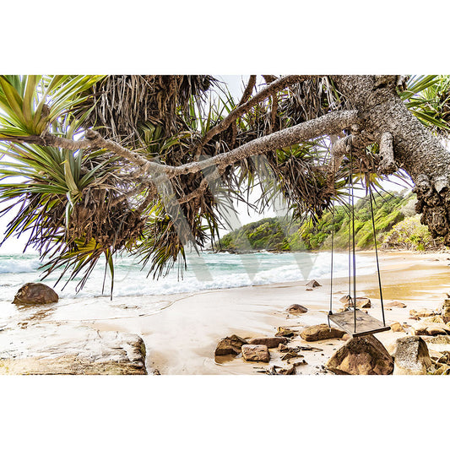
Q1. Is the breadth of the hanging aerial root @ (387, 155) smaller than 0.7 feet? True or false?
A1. True

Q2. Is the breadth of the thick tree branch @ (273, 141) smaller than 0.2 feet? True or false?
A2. False

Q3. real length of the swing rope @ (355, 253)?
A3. 6.4 feet

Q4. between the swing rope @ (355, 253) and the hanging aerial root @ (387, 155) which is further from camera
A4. The swing rope

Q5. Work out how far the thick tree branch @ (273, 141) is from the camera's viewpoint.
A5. 12.6 feet

